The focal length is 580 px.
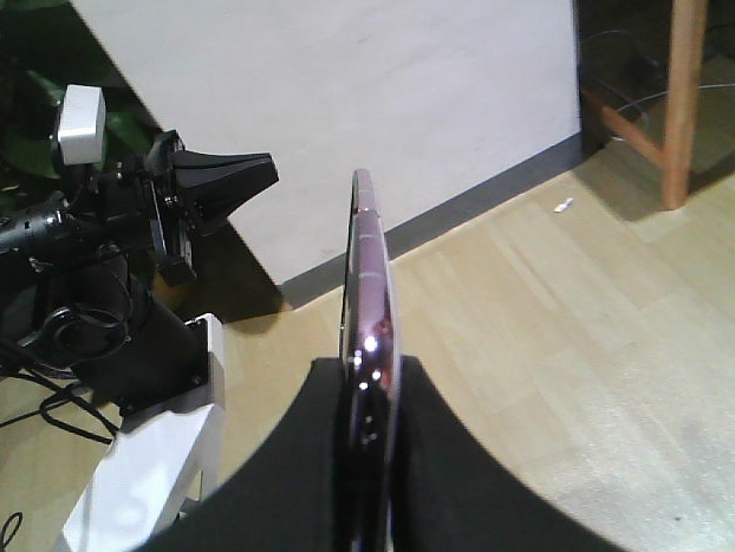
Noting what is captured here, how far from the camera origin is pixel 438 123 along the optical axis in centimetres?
115.1

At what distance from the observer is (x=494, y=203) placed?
1.39 metres

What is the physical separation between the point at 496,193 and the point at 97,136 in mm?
1115

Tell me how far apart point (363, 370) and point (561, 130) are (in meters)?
1.32

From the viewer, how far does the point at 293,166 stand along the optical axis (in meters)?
1.09

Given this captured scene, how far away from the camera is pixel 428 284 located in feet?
4.40

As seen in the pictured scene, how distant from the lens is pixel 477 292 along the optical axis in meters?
1.29

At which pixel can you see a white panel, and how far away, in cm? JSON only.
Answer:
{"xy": [342, 98], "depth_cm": 104.1}

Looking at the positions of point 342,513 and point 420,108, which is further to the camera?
point 420,108

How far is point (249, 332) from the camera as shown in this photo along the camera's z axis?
145.7 centimetres

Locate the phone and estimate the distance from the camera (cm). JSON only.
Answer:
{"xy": [366, 287], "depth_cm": 11.1}

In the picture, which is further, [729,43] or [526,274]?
[729,43]

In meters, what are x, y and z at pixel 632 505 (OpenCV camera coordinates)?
(0.494, 0.427, 1.115)

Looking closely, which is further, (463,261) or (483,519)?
(463,261)

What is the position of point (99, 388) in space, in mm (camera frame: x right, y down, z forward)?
(-229, 96, 505)

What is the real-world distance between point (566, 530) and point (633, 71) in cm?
203.6

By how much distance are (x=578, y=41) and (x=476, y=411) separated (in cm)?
88.7

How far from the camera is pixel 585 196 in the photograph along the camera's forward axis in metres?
1.35

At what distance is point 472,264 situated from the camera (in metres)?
1.34
